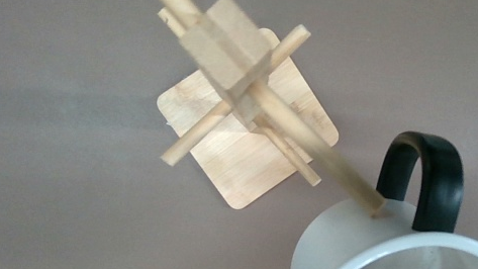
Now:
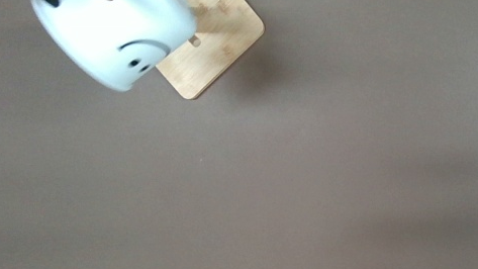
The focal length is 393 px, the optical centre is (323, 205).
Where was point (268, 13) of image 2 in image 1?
[344, 123]
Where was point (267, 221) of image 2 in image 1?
out of view
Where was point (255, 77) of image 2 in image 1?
[319, 190]
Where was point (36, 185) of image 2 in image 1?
out of view
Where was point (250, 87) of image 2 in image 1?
[312, 201]
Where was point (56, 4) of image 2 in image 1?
moved
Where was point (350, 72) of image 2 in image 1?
hidden
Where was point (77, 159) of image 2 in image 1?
[70, 268]
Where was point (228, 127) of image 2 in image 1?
[280, 244]
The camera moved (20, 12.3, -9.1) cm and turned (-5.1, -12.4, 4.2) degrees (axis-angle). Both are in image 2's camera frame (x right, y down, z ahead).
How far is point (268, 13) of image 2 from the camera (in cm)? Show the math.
In image 1: (344, 123)
Lens distortion: small
Corrected for the turn = (344, 123) rotated by (5.1, 12.4, -4.2) degrees = (425, 77)
Parallax in x = 425 - 268 = 157 px
Pixels from centre = 425 - 323 = 102 px
Depth = (focal length * move right - pixels from centre * move ahead) / parallax = (393 * 20 - 102 * (-9.1)) / 157 = (7860 - (-928.2)) / 157 = 8788.2 / 157 = 56.0 cm
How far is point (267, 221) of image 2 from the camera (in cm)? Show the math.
In image 1: out of view, so can't triangulate
Estimated depth ~ 62.4 cm
